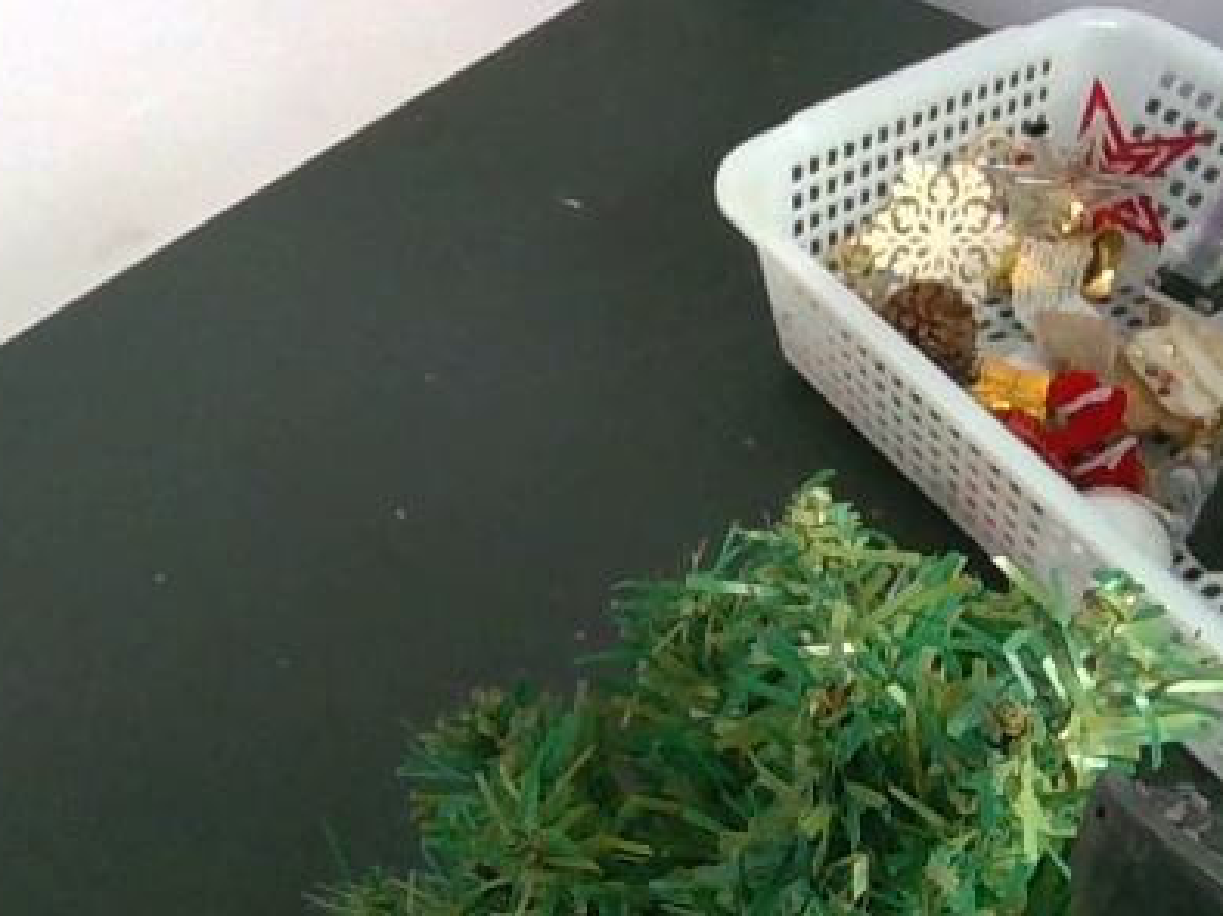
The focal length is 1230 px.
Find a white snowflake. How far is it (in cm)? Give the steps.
Position in the image: (945, 231)
Edge pixels: (915, 277), (976, 169)
Size in the image = √((976 - 915)² + (277 - 169)²) = 124 px
Real size ≈ 6.1 cm
Distance from the camera = focal length · real size / size in the image = 1230 · 6.1 / 124 = 60.5 cm
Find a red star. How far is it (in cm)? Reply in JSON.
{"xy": [1115, 153], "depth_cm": 59.2}
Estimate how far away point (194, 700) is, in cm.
48.5
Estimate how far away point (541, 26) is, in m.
0.797
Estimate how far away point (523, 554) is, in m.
0.526
